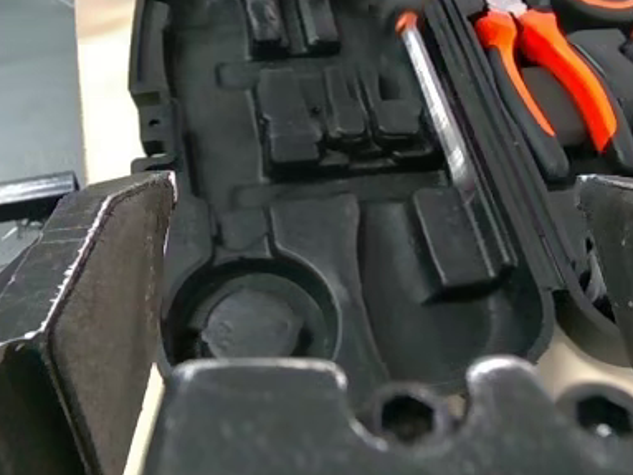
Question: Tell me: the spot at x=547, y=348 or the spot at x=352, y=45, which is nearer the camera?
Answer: spot at x=547, y=348

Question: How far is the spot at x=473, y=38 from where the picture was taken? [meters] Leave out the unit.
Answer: 0.296

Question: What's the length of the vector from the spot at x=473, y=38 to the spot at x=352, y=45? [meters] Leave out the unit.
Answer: 0.058

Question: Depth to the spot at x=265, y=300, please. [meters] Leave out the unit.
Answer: 0.235

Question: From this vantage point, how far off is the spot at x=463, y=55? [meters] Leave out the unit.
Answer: 0.293

